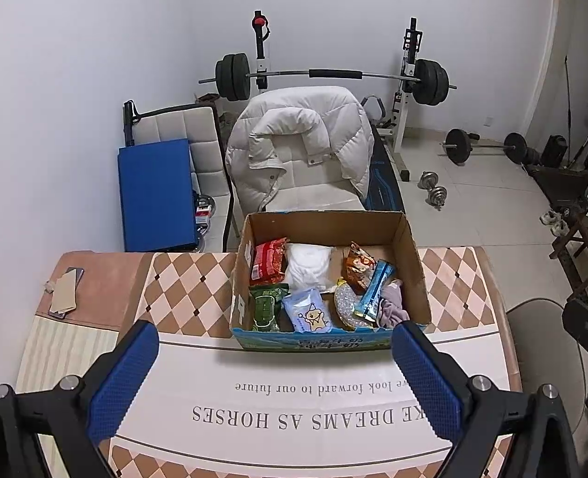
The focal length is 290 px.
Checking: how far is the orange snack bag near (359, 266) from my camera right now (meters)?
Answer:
0.556 metres.
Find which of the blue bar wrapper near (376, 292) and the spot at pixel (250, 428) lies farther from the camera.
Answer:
The blue bar wrapper near (376, 292).
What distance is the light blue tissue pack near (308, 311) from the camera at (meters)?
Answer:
0.503 metres.
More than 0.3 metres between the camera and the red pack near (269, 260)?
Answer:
Yep.
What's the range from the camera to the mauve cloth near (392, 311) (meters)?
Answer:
0.499 metres.
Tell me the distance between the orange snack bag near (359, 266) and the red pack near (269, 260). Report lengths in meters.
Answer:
0.182 metres.
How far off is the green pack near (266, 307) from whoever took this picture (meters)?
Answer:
0.508 metres.
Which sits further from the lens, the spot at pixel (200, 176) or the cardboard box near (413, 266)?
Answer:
The spot at pixel (200, 176).
